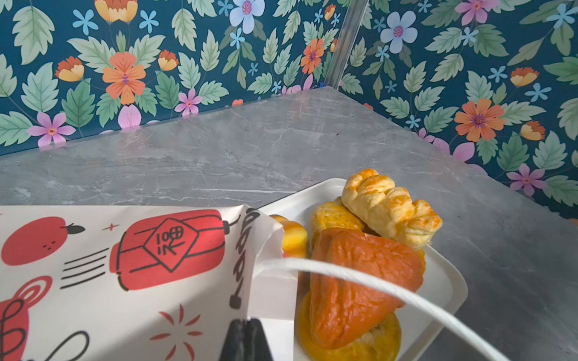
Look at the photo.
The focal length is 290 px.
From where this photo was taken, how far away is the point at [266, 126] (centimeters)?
58.4
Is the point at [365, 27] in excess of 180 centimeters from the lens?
No.
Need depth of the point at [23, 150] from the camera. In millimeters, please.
375
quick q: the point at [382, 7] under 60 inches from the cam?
Yes.
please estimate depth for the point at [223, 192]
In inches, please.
16.2
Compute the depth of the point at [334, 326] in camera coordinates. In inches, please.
9.6
